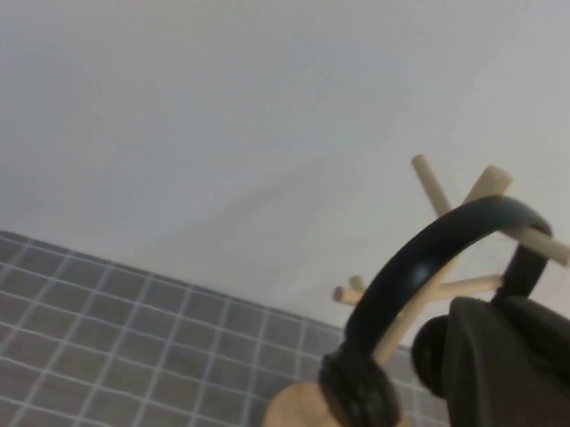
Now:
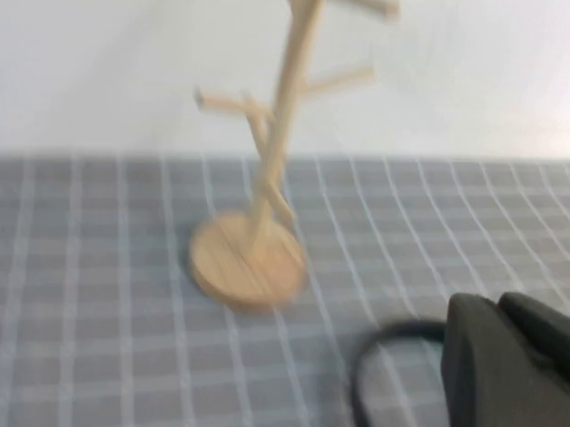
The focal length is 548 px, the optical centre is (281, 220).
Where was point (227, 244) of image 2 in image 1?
[303, 414]
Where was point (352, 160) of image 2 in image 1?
hidden
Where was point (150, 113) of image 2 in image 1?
[271, 263]
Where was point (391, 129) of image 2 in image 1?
hidden
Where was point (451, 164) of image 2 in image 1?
hidden
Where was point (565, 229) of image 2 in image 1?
out of view
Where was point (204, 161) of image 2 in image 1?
[304, 324]
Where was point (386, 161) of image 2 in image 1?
hidden
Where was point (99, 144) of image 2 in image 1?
[216, 276]
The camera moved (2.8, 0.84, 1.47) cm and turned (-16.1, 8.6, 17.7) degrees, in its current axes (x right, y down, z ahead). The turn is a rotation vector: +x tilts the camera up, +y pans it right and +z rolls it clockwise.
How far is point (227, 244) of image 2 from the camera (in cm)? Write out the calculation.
Same point in image 1: (303, 414)
Lens distortion: small
With the camera's turn undone = (303, 414) rotated by (16.1, -8.6, -17.7) degrees = (254, 252)
Shift in x = 254 − 227 = 27 px
Pixels from centre = 254 − 281 = -27 px
Depth = (focal length × move right − pixels from centre × move ahead) / shift = (548 × 2.8 − (-27) × 1.47) / 27 = (1534.4 − (-39.69)) / 27 = 1574.09 / 27 = 58.3 cm
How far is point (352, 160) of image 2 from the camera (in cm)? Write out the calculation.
Same point in image 1: hidden, so can't triangulate
Estimated depth ≈ 76.5 cm
